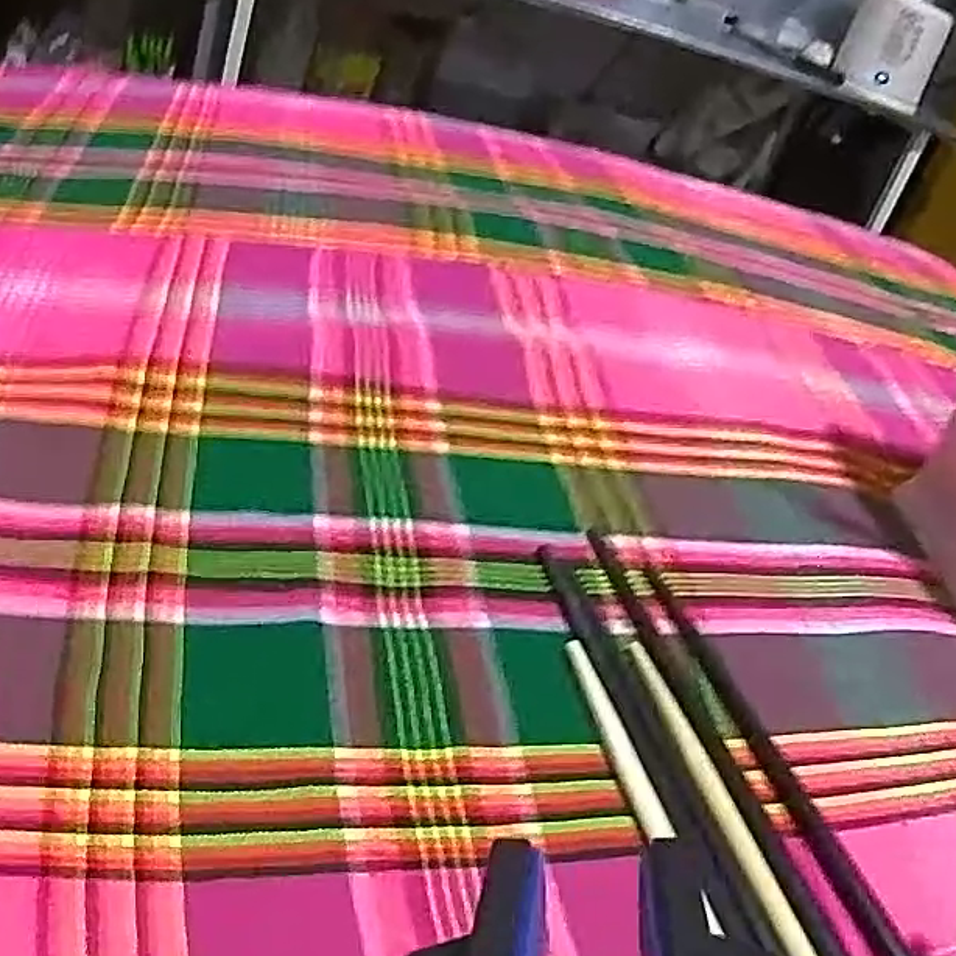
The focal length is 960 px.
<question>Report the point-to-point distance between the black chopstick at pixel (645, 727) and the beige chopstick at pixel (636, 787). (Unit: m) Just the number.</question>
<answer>0.019</answer>
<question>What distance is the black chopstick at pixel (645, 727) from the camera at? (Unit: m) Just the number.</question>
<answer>0.240</answer>
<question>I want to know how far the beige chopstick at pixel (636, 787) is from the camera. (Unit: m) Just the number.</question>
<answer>0.225</answer>
